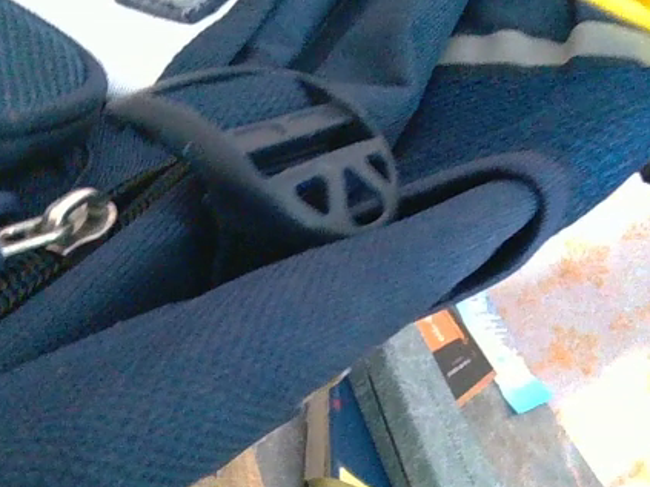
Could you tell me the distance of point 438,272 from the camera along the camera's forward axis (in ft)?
0.28

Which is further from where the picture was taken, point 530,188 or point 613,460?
point 613,460

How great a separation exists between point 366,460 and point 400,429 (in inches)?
1.02

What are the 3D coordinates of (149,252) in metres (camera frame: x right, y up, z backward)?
(-0.030, -0.002, -0.100)

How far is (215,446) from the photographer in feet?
0.21

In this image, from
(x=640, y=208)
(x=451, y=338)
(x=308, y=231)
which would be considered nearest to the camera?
(x=308, y=231)

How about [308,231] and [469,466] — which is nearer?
[308,231]

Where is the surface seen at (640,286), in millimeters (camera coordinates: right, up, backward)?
(314, -45, -638)

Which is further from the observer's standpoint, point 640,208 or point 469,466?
point 640,208

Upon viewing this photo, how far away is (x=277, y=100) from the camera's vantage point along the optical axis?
0.12m

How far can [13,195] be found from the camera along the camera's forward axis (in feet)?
0.34

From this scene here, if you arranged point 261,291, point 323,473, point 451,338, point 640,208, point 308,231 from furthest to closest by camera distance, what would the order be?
1. point 640,208
2. point 451,338
3. point 323,473
4. point 308,231
5. point 261,291

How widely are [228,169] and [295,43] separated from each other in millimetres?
66

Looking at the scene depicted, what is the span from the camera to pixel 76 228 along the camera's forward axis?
10.4 centimetres

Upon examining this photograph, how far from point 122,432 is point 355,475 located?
284 mm

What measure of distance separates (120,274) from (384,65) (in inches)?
3.13

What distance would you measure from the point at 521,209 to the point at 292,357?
4.9 centimetres

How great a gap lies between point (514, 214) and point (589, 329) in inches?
24.59

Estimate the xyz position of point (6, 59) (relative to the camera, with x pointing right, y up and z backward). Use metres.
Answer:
(-0.064, 0.037, -0.117)

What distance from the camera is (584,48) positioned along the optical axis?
133mm

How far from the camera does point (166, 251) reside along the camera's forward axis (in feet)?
0.33

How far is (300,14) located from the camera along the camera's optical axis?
15.5 centimetres

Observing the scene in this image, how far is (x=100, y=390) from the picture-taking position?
62mm
